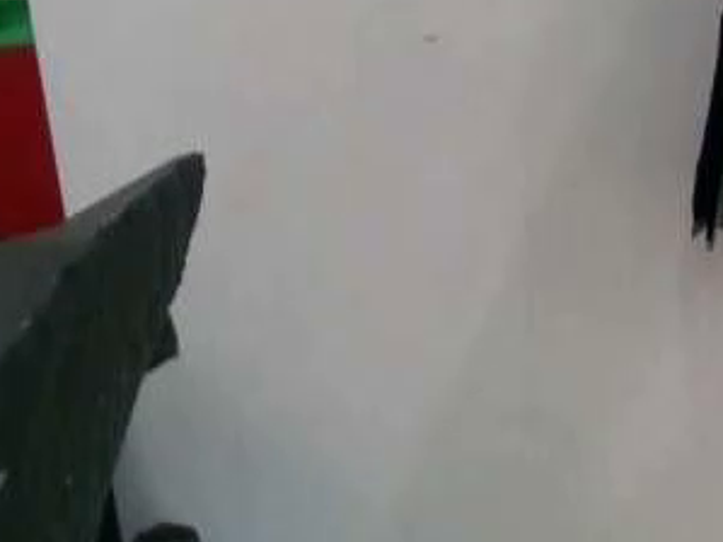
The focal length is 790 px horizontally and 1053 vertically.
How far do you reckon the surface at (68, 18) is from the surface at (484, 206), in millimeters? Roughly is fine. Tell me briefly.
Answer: Approximately 290 millimetres.
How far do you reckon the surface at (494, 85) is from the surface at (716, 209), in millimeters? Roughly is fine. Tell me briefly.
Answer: Approximately 152 millimetres.
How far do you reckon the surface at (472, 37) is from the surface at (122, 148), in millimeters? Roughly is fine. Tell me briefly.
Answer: Approximately 245 millimetres.
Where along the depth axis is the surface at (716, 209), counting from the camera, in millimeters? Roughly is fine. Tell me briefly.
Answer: 457 millimetres from the camera.
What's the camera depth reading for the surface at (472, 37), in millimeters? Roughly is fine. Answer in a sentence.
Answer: Its depth is about 498 millimetres.
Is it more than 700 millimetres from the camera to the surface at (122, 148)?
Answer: No
